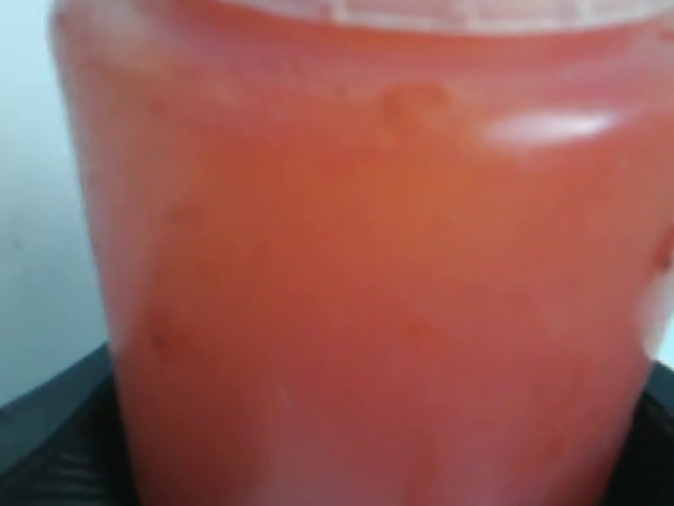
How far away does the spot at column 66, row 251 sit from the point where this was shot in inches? 7.8
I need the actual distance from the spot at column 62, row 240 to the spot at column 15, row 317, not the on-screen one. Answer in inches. 1.0
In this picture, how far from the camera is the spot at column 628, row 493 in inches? 3.5
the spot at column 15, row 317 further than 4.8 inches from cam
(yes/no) Yes.
